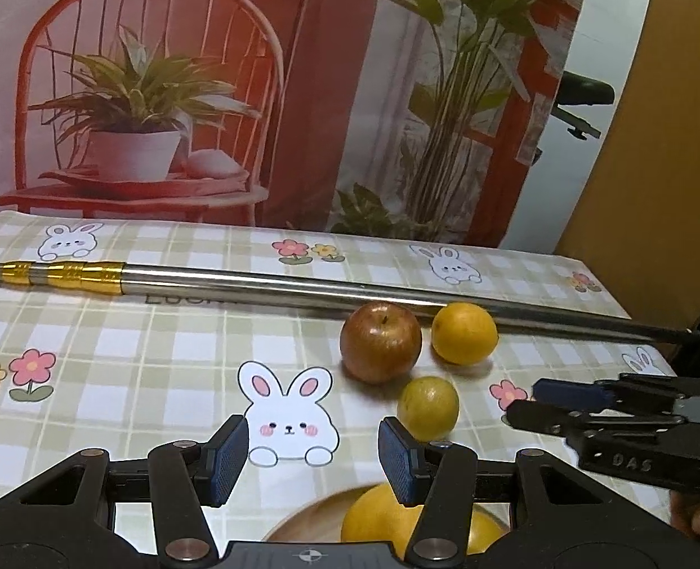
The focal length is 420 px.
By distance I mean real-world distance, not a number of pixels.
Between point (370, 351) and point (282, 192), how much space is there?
1.474 feet

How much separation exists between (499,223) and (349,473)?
0.69 metres

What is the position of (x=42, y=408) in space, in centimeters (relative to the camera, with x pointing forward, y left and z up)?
(23.3, 21.9, -8.4)

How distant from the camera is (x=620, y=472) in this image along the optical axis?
0.16 metres

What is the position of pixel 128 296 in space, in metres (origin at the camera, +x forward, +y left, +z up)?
(0.349, 0.202, -0.008)

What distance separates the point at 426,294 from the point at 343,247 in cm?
14.2

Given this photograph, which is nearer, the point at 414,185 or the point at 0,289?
the point at 0,289

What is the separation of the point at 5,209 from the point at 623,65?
1.52m

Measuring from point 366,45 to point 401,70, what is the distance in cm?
7.0

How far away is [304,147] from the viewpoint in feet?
2.12

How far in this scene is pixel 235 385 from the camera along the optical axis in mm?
301

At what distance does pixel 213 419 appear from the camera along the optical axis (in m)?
0.27

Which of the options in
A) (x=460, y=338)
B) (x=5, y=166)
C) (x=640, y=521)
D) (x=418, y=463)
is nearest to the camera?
(x=640, y=521)

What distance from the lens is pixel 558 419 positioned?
21.3cm

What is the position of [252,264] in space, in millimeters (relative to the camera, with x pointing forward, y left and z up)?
(435, 102, 22)

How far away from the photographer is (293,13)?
0.50 meters

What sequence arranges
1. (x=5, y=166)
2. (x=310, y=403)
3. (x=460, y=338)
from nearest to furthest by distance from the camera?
(x=310, y=403), (x=460, y=338), (x=5, y=166)

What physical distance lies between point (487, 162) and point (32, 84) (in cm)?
77.3

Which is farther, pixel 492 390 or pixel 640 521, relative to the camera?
pixel 492 390

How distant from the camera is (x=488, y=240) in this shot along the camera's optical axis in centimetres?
84.1

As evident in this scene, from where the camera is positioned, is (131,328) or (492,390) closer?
(131,328)

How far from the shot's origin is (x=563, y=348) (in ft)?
1.45

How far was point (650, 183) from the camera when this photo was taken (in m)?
0.56
